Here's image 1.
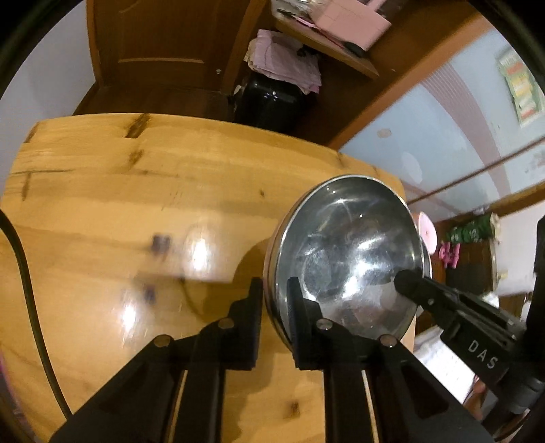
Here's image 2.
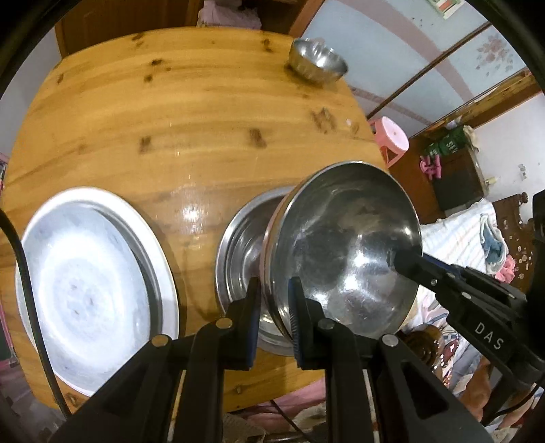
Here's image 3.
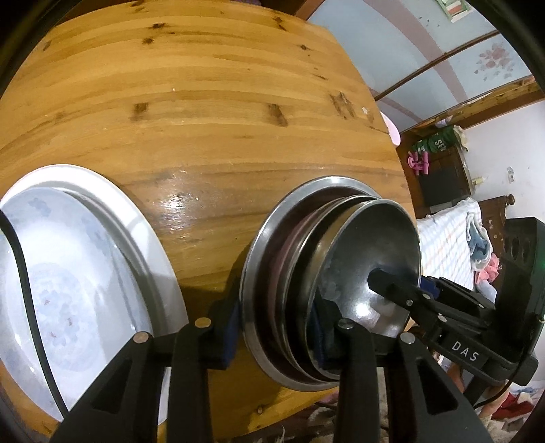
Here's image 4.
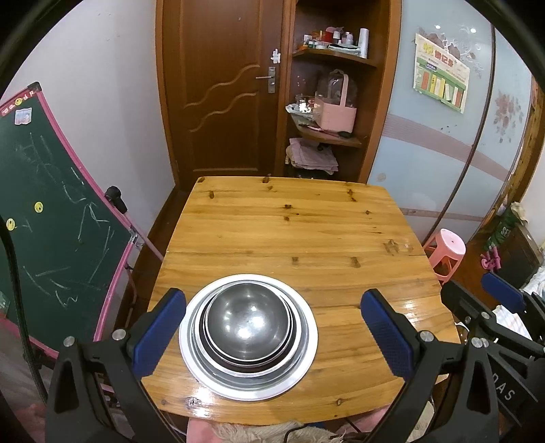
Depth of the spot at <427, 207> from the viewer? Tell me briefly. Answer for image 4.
Close to 110.7 centimetres.
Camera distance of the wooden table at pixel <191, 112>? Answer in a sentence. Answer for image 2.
It's 22.4 centimetres away.
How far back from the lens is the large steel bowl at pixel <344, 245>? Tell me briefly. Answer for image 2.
Estimated at 15.1 centimetres.
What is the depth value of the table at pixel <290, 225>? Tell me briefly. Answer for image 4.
Depth: 51.8 centimetres.
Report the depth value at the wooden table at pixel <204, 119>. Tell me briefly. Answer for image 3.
Close to 16.4 centimetres.
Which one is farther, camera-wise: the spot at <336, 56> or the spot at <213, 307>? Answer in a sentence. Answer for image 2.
It's the spot at <336, 56>.
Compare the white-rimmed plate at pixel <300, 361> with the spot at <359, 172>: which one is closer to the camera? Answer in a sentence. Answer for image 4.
The closer one is the white-rimmed plate at pixel <300, 361>.
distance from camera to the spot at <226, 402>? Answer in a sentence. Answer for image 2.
Its depth is about 17.2 centimetres.
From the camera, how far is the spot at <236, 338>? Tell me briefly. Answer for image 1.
7.5 centimetres or so.
